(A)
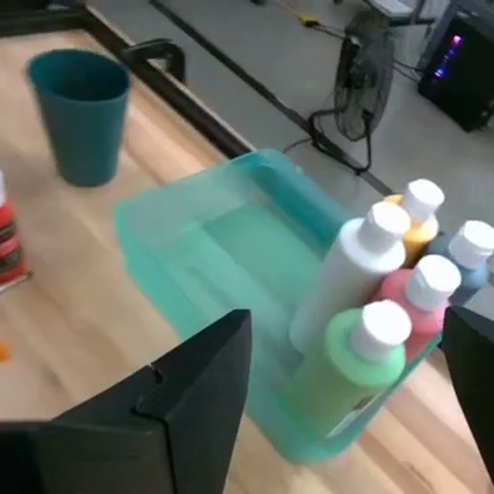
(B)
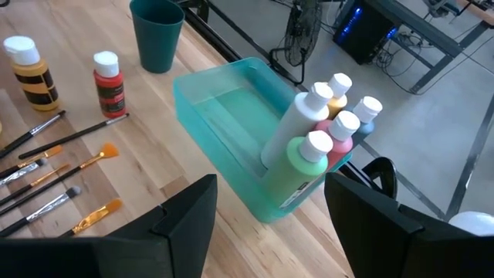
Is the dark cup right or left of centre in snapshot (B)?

left

